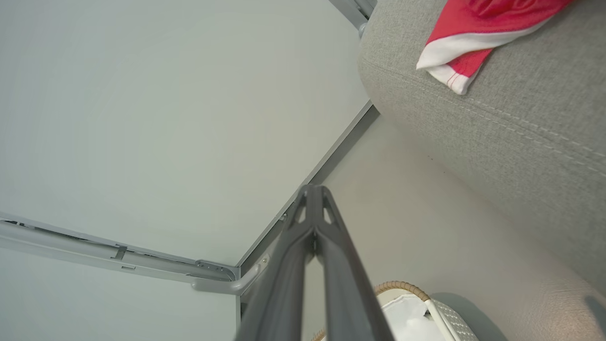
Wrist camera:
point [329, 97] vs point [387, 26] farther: Point [329, 97].
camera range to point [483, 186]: 240 mm.
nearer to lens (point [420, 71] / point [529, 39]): Point [529, 39].
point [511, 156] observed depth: 178 mm.
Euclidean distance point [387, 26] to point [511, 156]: 231 mm.
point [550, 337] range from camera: 312 mm.
